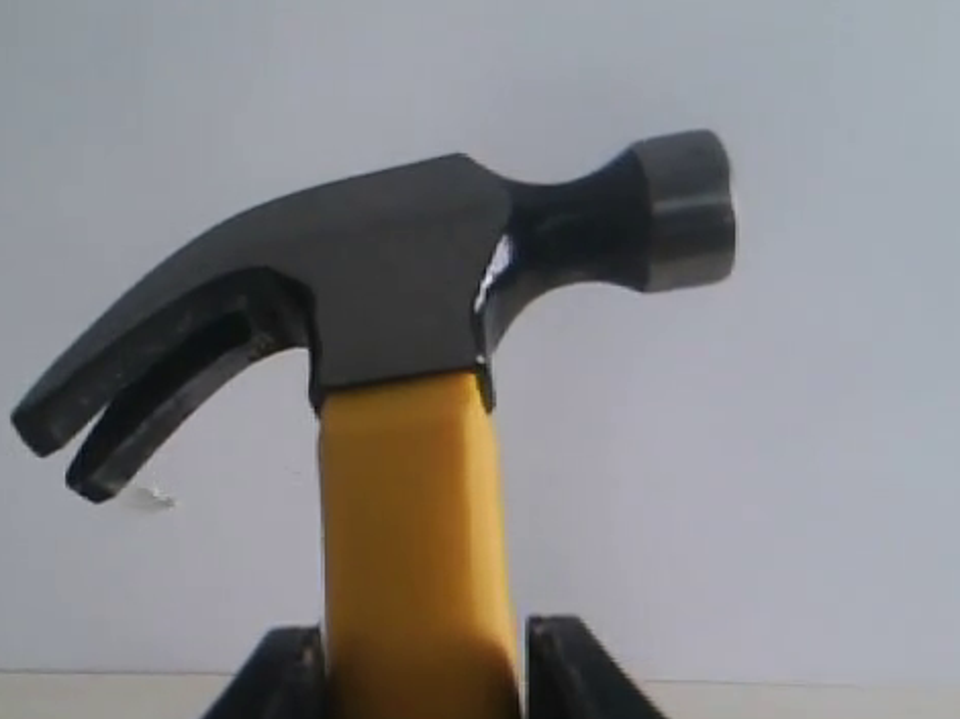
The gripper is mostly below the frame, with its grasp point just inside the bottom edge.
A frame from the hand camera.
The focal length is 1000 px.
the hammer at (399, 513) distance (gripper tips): 1.0 in
